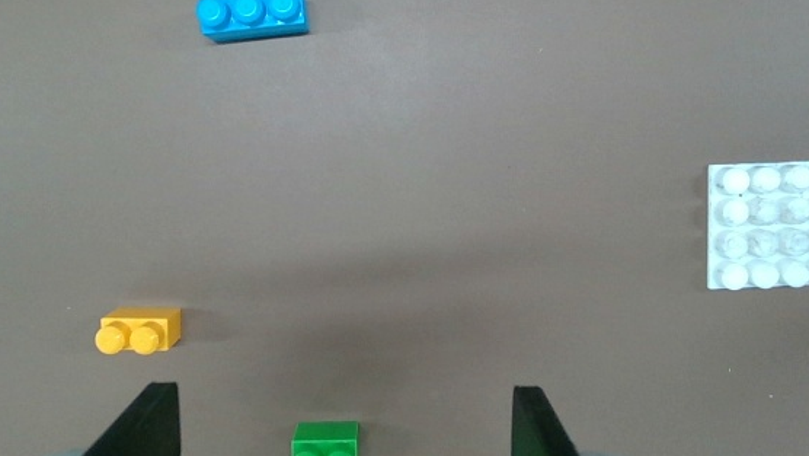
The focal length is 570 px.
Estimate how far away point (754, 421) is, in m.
0.588
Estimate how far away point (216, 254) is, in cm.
55.8
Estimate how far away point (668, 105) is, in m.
0.562
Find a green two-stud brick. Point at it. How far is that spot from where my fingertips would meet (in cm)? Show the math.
Where the fingertips would meet: pixel (348, 397), depth ≈ 16.4 cm
Green two-stud brick: pixel (325, 450), depth ≈ 53.2 cm
Ahead = object depth − fingertip depth = 53.2 − 16.4 = 36.8 cm
Right of the fingertips ≈ -4.6 cm
Down from the fingertips ≈ 19.0 cm
Straight-line distance = √(ahead² + right² + down²) = √(36.8² + (-4.6)² + 19.0²) = 41.7 cm
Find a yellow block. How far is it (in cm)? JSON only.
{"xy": [140, 331], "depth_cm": 51.1}
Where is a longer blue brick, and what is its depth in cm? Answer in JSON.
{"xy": [252, 12], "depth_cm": 49.3}
